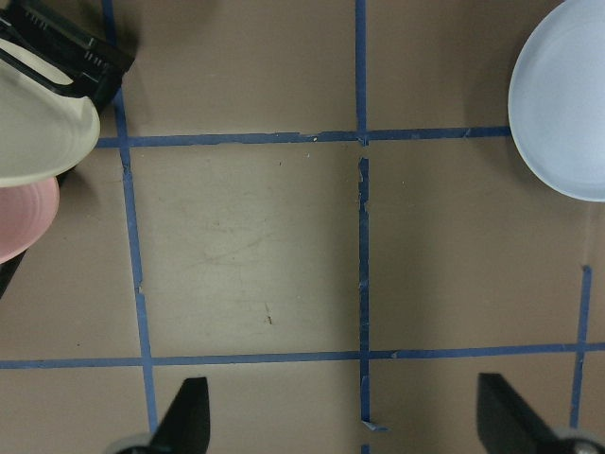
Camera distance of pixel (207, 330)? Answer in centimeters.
47.7 centimeters.
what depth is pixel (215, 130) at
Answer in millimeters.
436 millimeters.
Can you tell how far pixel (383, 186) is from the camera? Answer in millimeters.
448 millimeters.
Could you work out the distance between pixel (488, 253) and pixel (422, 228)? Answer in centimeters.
7.6 centimeters.
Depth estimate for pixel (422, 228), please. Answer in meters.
0.457 meters.
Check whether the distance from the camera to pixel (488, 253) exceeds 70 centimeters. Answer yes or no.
No.
